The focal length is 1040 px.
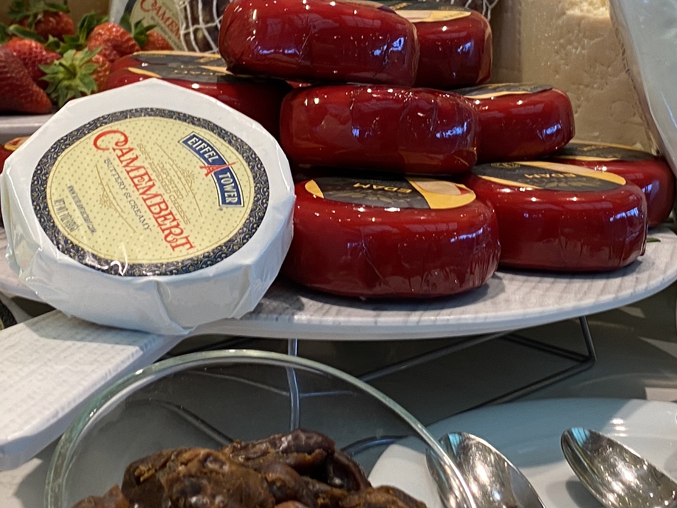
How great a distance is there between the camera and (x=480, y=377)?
2.89ft

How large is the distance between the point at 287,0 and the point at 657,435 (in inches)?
16.4

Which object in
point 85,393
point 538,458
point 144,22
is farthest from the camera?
point 144,22

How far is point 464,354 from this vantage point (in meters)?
0.93

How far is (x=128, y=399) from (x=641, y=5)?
545mm

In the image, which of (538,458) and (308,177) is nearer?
(538,458)

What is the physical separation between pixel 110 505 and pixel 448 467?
0.16 m

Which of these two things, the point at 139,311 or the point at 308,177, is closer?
the point at 139,311

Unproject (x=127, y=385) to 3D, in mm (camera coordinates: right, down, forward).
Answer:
(-104, 64, 535)

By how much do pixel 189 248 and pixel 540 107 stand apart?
1.32 feet

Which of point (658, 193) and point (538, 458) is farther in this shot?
point (658, 193)

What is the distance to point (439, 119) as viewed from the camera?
0.78 meters

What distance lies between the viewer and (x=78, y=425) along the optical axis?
50cm

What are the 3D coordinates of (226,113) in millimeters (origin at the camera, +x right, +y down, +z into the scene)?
(-78, -99, 730)

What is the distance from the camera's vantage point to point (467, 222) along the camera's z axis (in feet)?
2.31

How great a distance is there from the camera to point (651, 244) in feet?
2.91

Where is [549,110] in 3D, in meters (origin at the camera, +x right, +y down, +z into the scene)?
(0.19, -0.13, 0.91)

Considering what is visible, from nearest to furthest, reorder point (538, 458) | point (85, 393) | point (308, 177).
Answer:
point (85, 393), point (538, 458), point (308, 177)

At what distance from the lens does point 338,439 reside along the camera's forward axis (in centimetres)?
57

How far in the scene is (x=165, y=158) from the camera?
27.4 inches

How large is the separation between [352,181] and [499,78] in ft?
1.57

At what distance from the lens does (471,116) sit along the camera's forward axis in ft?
2.65

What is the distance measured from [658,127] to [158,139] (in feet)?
1.46
